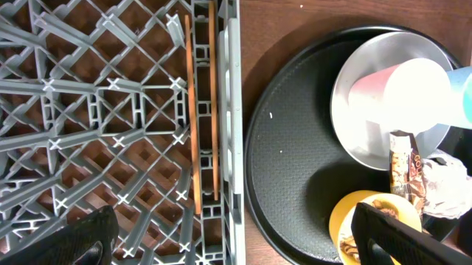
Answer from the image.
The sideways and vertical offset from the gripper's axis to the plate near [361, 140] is 17.9 cm to the right and 8.7 cm down.
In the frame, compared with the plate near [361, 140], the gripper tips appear lower.
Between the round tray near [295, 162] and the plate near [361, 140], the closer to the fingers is the round tray.
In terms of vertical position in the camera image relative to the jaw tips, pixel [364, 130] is further up.
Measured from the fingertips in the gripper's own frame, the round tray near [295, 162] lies 8.2 cm to the right, 11.2 cm down and 21.2 cm forward.
